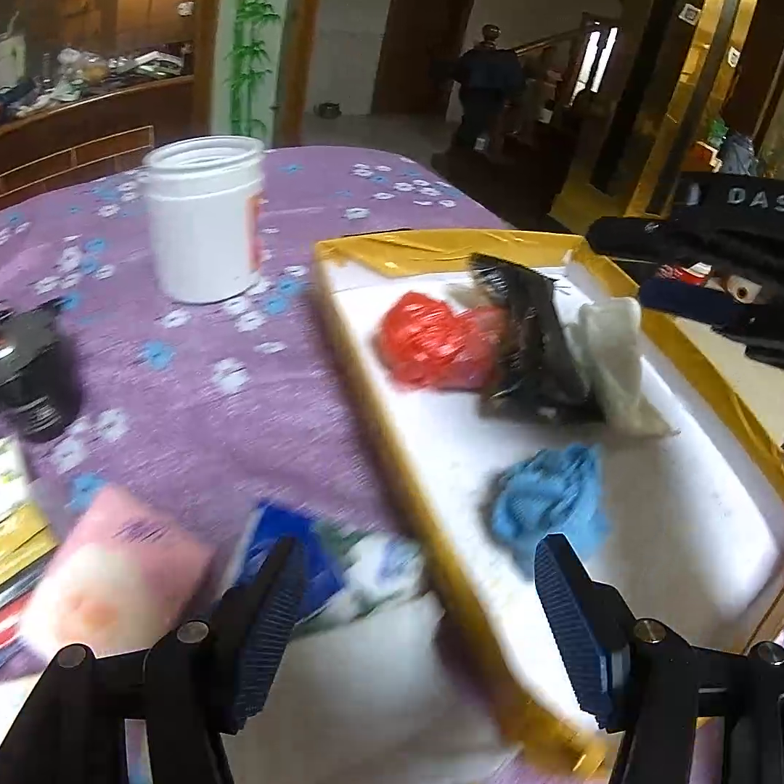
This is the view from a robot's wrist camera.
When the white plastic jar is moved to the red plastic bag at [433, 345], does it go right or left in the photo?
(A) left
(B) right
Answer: B
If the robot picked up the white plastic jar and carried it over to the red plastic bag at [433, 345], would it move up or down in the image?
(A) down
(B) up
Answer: A
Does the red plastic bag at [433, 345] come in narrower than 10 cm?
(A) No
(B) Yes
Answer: B
